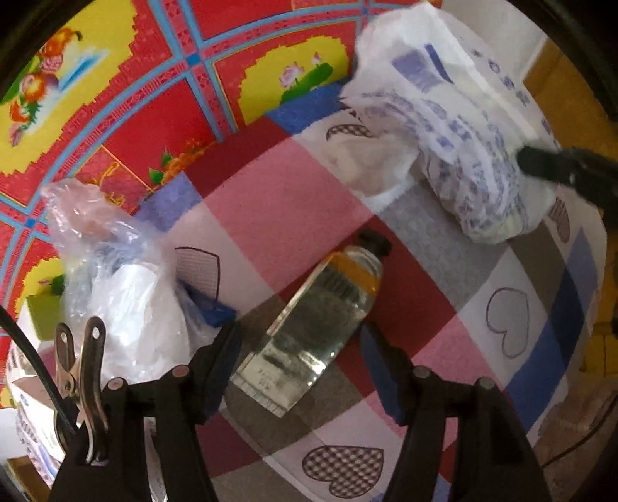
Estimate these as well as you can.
(1) how far away is pixel (123, 385) from the camera in this shot
Tell me briefly.
Solution: 6.0 cm, roughly.
(2) Depth of pixel (198, 305) from the viewer? Answer in a sentence.
Solution: That's 12.6 cm.
(3) Which is the more faraway one, pixel (206, 165) or pixel (454, 370)? Tell me briefly.
Solution: pixel (206, 165)
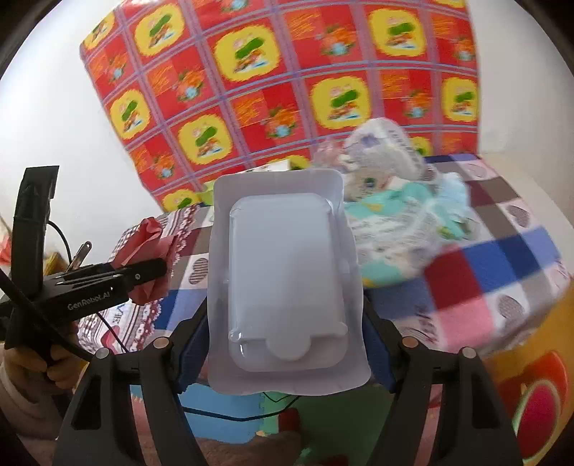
(4) how far away is pixel (313, 222) from the camera in this shot
Tell me briefly.
Solution: 10.8 cm, roughly.
(5) Depth of pixel (108, 334) from the viewer? Answer in a sentence.
Solution: That's 29.9 cm.
(6) Which is the more faraway one, pixel (235, 143) or pixel (196, 360)? Tell me briefly.
Solution: pixel (235, 143)
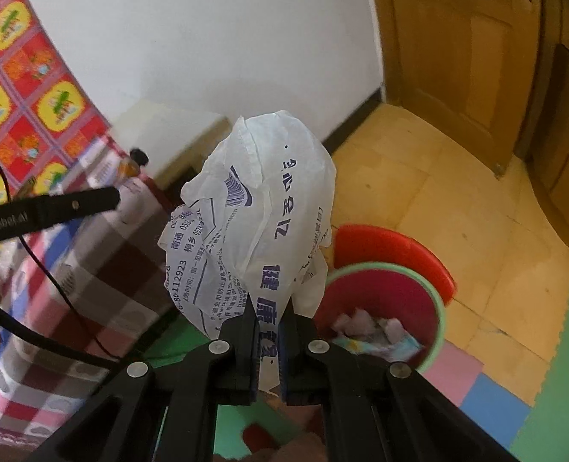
(7) how far away is pixel (318, 200) from the camera in this shot
Tell me briefly.
Solution: 10.7 cm, roughly.
(8) Depth of pixel (379, 118) from the viewer? Answer in a sentence.
Solution: That's 138.7 cm.
(9) Which is the more faraway one, pixel (133, 125) or pixel (413, 70)? Tell me briefly.
Solution: pixel (413, 70)
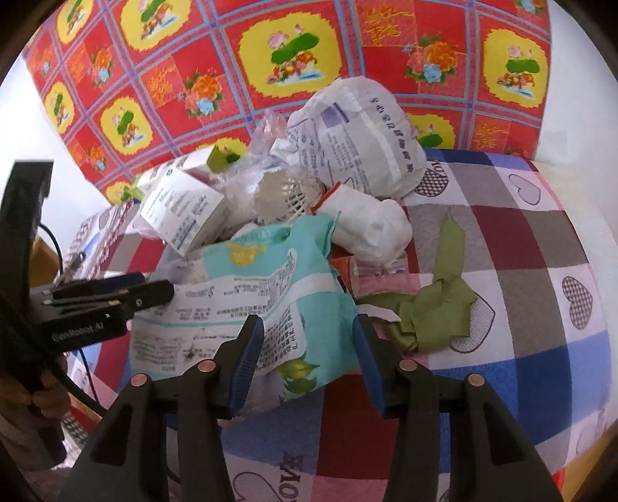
(10) how far away is pixel (235, 388) from the camera in this shot
Tell me briefly.
Solution: 6.6 cm, roughly.
(11) Depth of pixel (512, 302) from the viewer? Answer in a sentence.
Solution: That's 13.7 cm.
(12) Which is the more faraway one, pixel (309, 400) or pixel (416, 214)? Tell me briefly.
Solution: pixel (416, 214)
